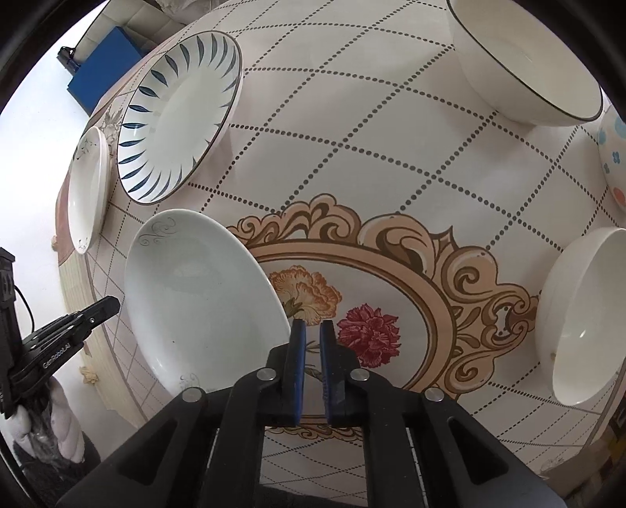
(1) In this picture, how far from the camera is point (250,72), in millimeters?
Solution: 154
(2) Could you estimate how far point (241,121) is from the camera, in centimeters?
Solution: 16.5
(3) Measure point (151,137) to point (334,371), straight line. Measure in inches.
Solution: 11.4
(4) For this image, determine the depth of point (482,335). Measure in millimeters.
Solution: 134
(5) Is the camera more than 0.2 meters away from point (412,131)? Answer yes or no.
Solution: no
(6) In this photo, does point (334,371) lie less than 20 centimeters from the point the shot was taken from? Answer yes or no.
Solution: yes
